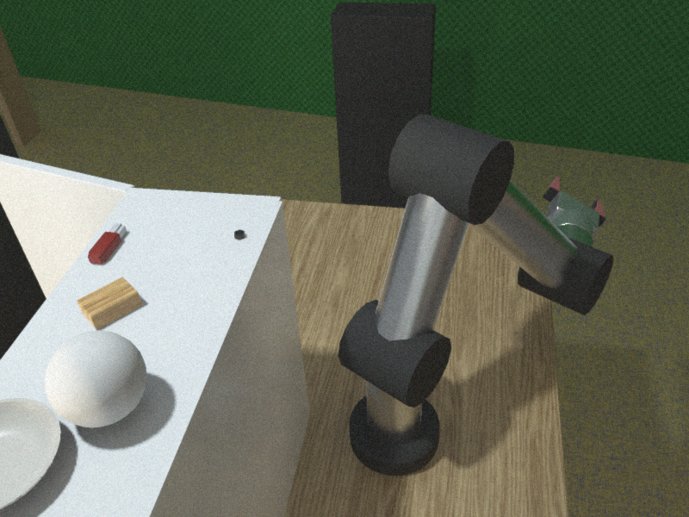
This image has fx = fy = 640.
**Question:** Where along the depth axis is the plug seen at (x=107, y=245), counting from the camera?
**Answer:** 601mm

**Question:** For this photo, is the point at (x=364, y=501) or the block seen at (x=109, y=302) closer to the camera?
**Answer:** the block seen at (x=109, y=302)

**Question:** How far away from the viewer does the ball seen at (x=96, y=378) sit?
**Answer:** 417mm

